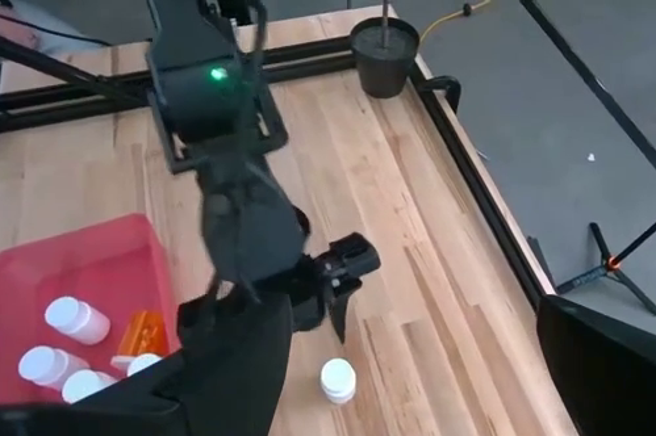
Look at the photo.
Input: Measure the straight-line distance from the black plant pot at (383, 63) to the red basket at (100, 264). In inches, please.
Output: approx. 20.9 inches
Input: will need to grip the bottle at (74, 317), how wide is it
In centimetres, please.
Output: approx. 4.2 centimetres
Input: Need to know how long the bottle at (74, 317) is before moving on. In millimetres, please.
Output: approx. 75 millimetres
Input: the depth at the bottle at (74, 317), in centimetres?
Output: approx. 49.1 centimetres
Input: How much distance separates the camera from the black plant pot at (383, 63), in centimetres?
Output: approx. 71.3 centimetres
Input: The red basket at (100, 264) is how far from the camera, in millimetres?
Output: approx. 598 millimetres
